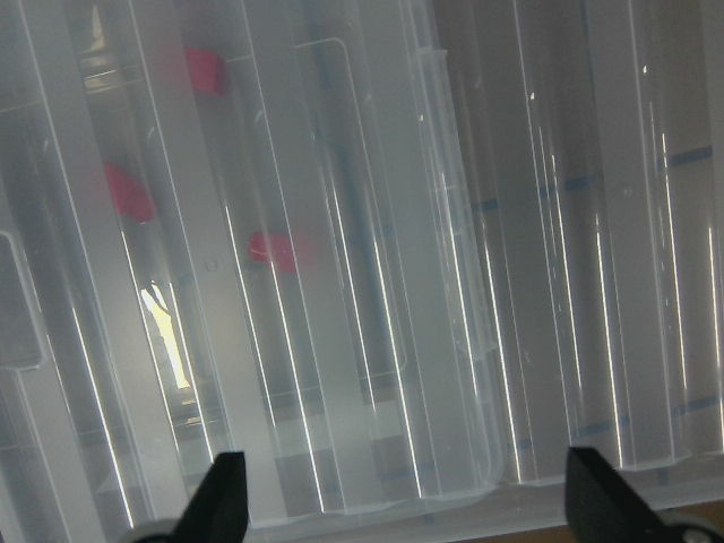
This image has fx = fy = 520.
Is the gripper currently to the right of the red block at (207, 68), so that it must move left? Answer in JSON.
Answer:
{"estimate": true}
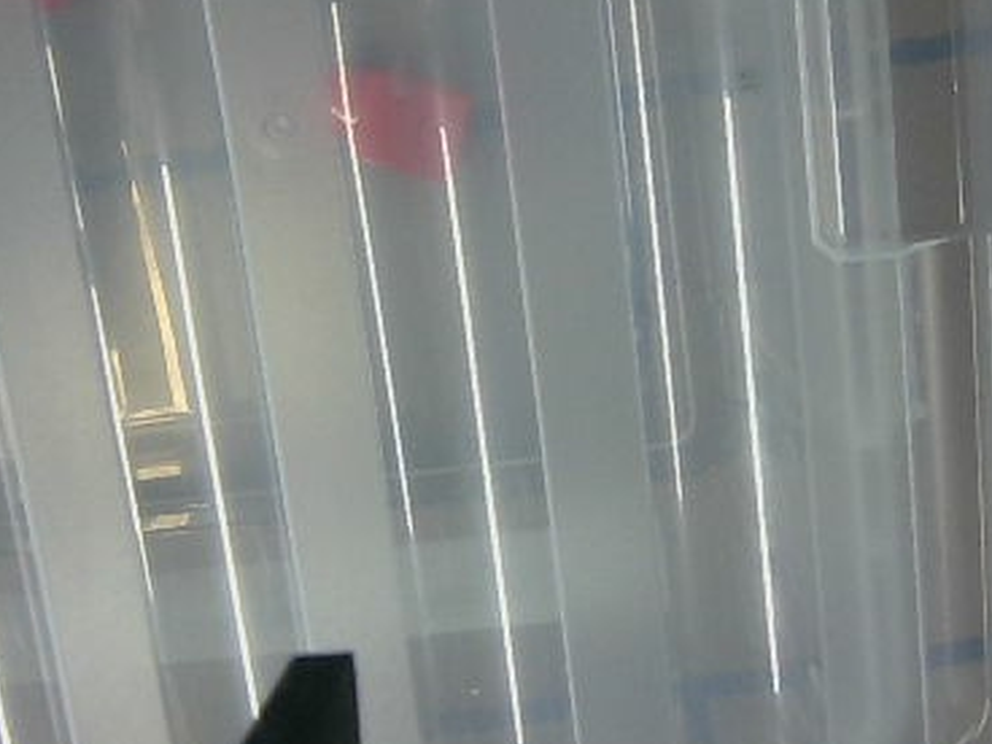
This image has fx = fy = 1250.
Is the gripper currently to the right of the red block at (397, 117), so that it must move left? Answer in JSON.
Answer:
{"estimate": true}
